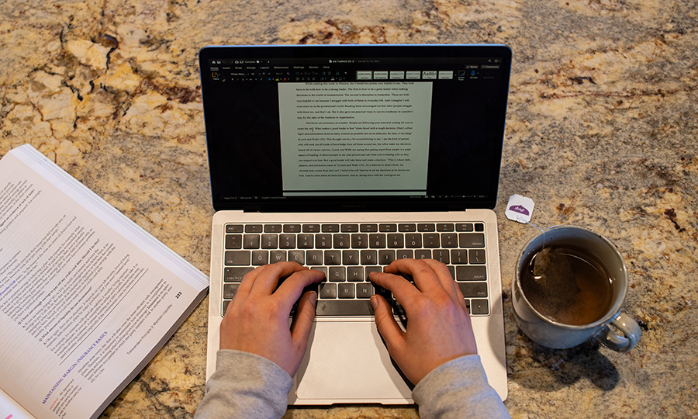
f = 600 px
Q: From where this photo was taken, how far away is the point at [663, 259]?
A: 65.7 centimetres
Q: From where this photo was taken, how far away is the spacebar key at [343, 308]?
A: 61.1 centimetres
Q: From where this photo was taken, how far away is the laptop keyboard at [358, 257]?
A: 62.6 centimetres
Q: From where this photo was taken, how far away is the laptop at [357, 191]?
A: 63.5 centimetres
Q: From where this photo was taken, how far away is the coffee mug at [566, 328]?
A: 52.8 centimetres
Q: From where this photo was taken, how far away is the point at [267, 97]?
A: 60.1 centimetres
